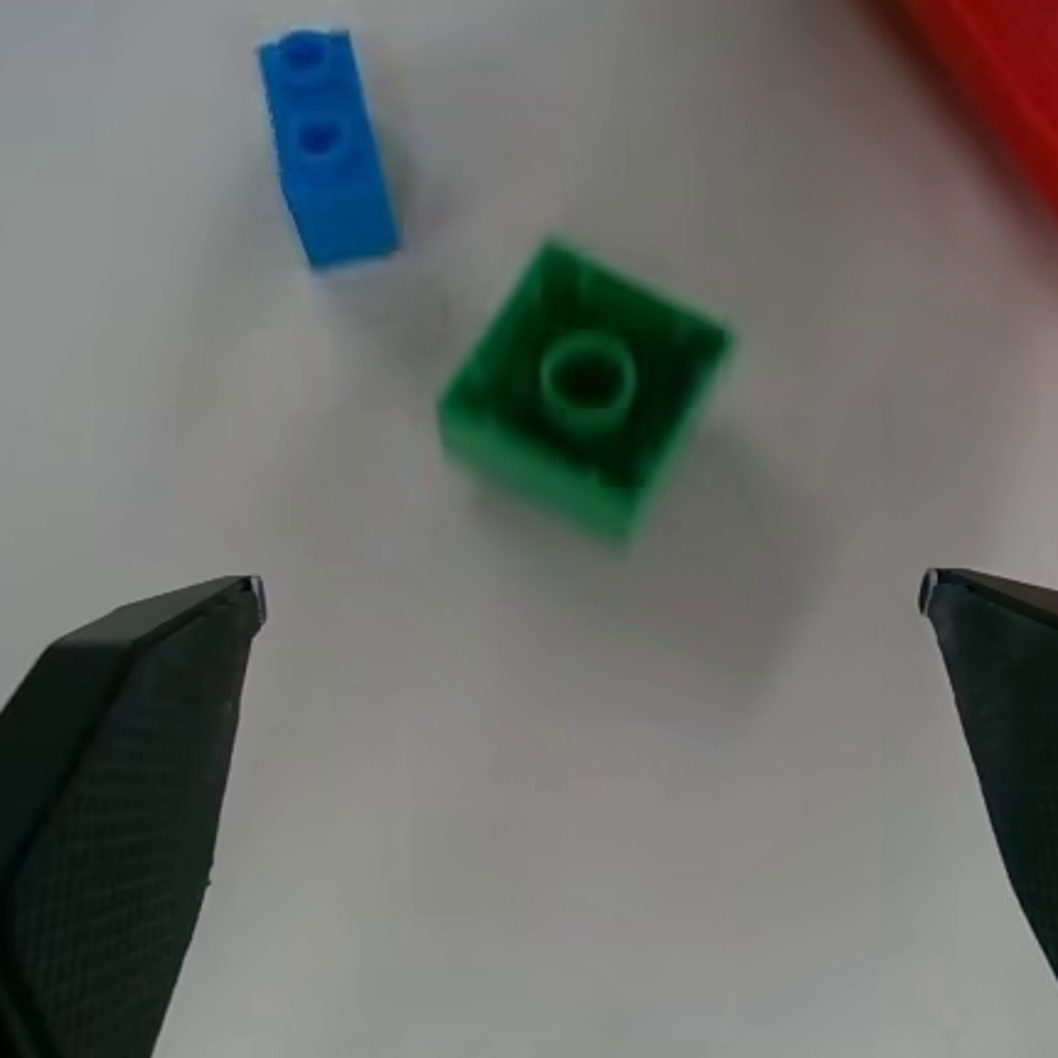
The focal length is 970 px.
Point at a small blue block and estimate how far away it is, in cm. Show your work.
Pixel: (328, 156)
Edge pixels: (296, 32), (353, 261)
Size in pixels = √((353 − 296)² + (261 − 32)²) = 236 px
Actual size ≈ 3.6 cm
Distance = focal length × actual size / size in pixels = 970 × 3.6 / 236 = 14.8 cm
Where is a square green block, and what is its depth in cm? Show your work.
Pixel: (574, 402)
Edge pixels: (526, 493), (634, 283)
Size in pixels = √((634 − 526)² + (493 − 283)²) = 236 px
Actual size ≈ 3.5 cm
Distance = focal length × actual size / size in pixels = 970 × 3.5 / 236 = 14.4 cm
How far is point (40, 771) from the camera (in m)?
0.062
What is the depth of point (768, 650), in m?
0.147
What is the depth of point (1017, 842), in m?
0.085
